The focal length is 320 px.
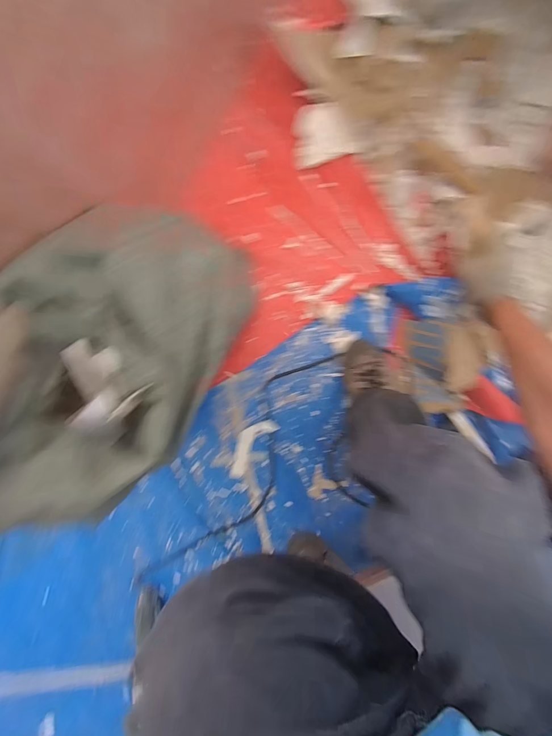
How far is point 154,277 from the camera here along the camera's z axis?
1.538 feet

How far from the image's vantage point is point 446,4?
590 millimetres

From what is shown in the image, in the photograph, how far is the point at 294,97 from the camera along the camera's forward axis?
601mm

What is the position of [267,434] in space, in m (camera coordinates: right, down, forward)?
(-0.018, 0.143, 0.697)

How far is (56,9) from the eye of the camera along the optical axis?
335mm

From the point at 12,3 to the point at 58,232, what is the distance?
0.648 feet

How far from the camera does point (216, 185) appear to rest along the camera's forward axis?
64.7 centimetres

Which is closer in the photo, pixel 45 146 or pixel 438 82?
pixel 45 146

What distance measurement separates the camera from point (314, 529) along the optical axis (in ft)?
2.31

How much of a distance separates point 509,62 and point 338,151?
0.39 m

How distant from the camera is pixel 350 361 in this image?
66.9 centimetres

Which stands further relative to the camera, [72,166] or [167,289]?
[167,289]

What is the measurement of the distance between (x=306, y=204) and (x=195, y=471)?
2.009 ft

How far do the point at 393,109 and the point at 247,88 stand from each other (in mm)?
285

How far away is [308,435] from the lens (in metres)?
0.70

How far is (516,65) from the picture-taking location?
63.7 cm

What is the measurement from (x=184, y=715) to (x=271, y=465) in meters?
0.51

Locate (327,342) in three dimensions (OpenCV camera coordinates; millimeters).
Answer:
(110, -55, 682)

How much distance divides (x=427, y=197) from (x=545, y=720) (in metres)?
0.72

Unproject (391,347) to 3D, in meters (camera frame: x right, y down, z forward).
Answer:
(0.244, -0.043, 0.685)

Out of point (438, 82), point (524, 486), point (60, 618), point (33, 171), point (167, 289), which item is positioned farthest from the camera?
point (60, 618)

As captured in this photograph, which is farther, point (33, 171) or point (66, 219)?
point (66, 219)

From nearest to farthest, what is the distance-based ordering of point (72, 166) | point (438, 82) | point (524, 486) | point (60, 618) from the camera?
1. point (524, 486)
2. point (72, 166)
3. point (438, 82)
4. point (60, 618)
